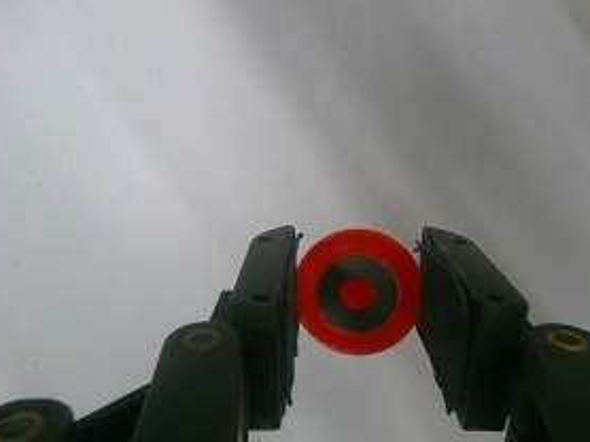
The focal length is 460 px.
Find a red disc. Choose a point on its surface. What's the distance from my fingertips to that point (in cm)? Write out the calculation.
Where the fingertips would meet: pixel (358, 290), depth ~ 11.2 cm
Red disc: pixel (357, 243), depth ~ 8.7 cm
Forward = object depth - fingertip depth = 8.7 - 11.2 = -2.5 cm
Right of the fingertips ~ -0.2 cm
Down from the fingertips ~ -1.1 cm
Straight-line distance = sqrt(forward**2 + right**2 + down**2) = sqrt((-2.5)**2 + (-0.2)**2 + (-1.1)**2) = 2.7 cm
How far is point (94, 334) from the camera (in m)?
0.171
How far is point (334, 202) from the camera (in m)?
0.168
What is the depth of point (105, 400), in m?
0.170
